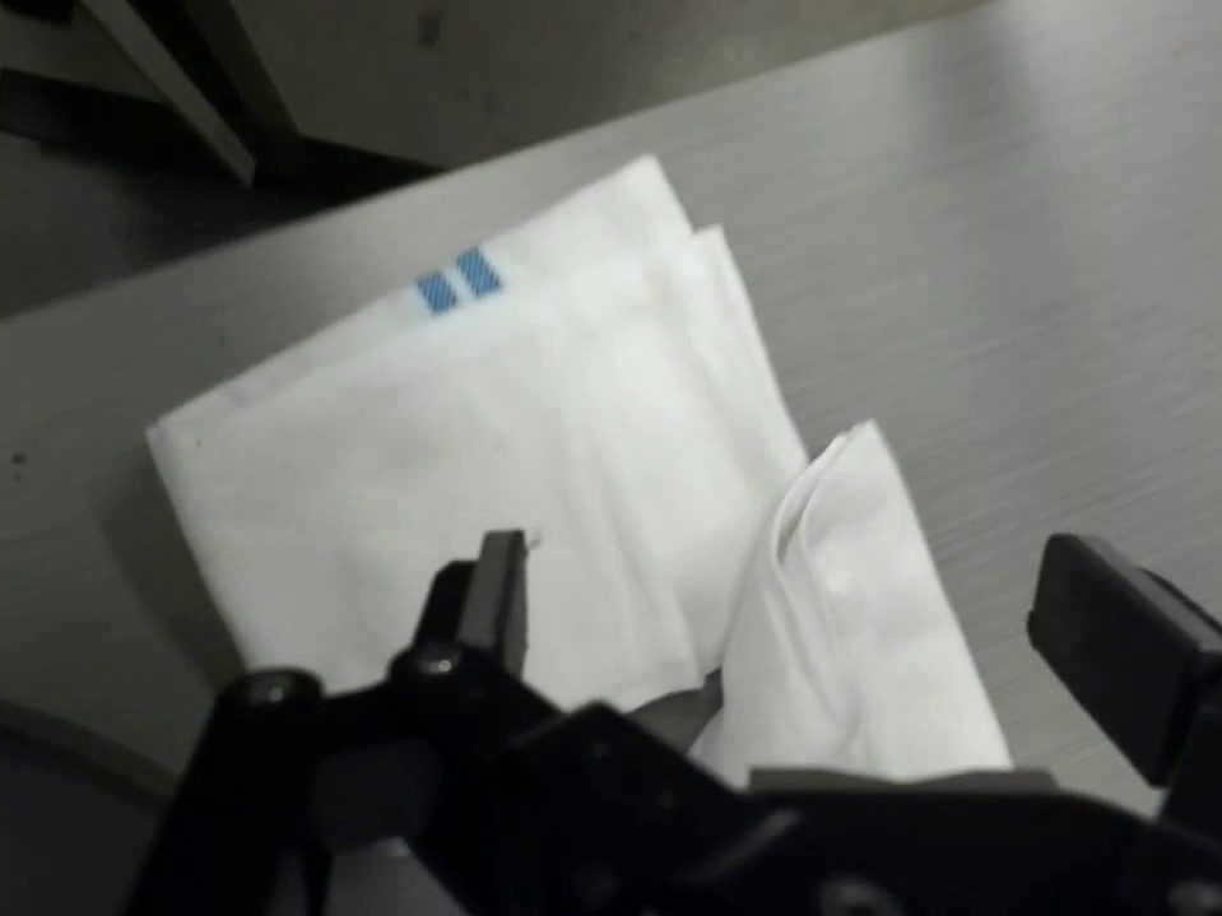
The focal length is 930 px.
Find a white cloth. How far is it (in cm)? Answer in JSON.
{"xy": [848, 673], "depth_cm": 31.8}
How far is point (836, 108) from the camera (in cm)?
33.4
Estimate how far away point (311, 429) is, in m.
0.299
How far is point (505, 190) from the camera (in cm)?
31.6
